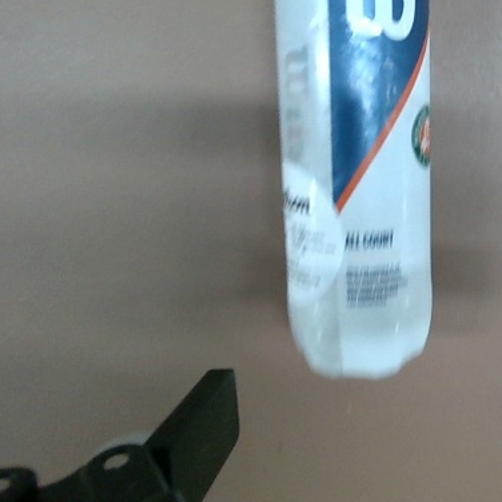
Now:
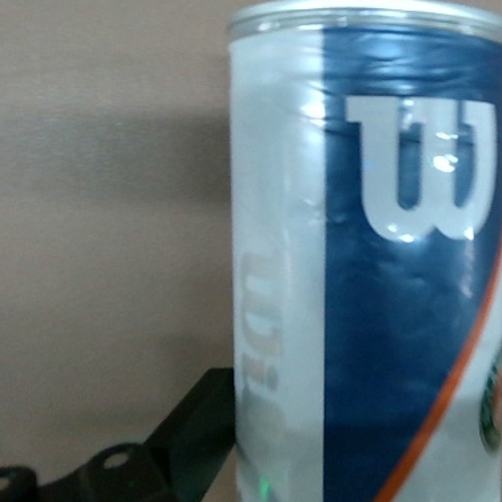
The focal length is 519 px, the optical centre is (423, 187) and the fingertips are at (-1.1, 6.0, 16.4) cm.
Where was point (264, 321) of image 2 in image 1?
[298, 85]
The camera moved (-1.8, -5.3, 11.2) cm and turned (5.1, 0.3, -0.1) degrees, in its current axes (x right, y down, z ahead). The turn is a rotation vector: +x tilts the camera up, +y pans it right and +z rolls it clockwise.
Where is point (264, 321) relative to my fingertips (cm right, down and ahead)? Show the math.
Match in image 1: (298, 85)
Lens distortion: small
Without the rotation = (298, 85) rotated by (-5.1, -0.3, 0.1) degrees = (297, 132)
Parallax in y = 132 - 321 = -189 px
Pixels from centre = 132 - 187 = -55 px
Depth = (focal length * move down - pixels from centre * move ahead) / parallax = (519 * (-5.3) - (-55) * 11.2) / (-189) = (-2750.7 - (-616)) / (-189) = -2134.7 / (-189) = 11.3 cm
Right of the camera = (x - centre x) * depth / focal length = (264 - 423) * 11.3 / 519 = -3.5 cm
Down from the camera = (y - centre y) * depth / focal length = (321 - 187) * 11.3 / 519 = 2.9 cm
From the fingertips = (right, down, depth) - fingertips = (-3.5, 2.9, 11.3) - (-1.1, 6.0, 16.4) = (-2.4, -3.1, -5.1) cm
Between the fingers? no
